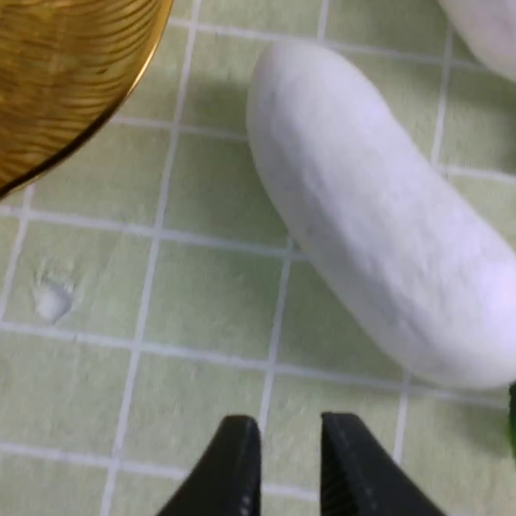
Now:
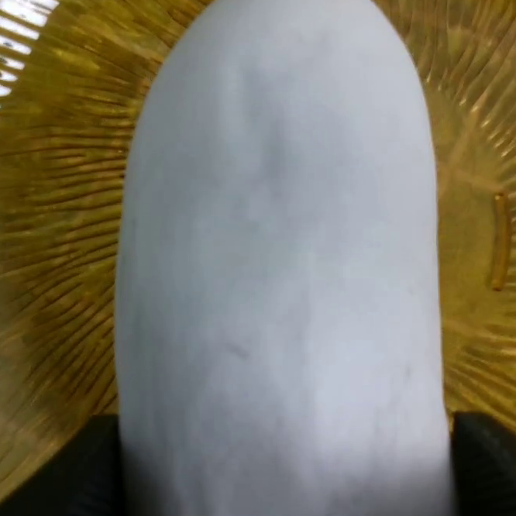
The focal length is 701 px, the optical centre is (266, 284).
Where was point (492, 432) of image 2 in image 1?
on the gripper
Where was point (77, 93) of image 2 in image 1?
out of view
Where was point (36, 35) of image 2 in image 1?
out of view
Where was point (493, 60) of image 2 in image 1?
out of view
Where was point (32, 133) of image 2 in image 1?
out of view
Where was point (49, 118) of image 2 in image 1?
out of view
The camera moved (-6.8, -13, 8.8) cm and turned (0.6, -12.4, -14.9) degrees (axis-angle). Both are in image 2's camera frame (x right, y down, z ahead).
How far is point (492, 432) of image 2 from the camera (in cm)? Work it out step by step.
Same point in image 1: it moves with the camera, so can't triangulate
Estimated depth ≈ 10.4 cm
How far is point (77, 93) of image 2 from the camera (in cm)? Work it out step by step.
Same point in image 1: out of view, so can't triangulate
Estimated depth ≈ 21.7 cm
